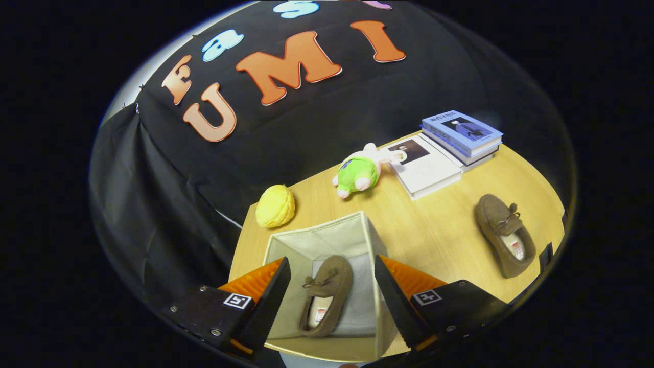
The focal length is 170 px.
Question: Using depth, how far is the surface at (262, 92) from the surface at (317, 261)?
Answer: Roughly 711 mm.

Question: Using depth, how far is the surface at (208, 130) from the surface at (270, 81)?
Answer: Roughly 407 mm.

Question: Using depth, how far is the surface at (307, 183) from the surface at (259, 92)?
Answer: Roughly 495 mm.

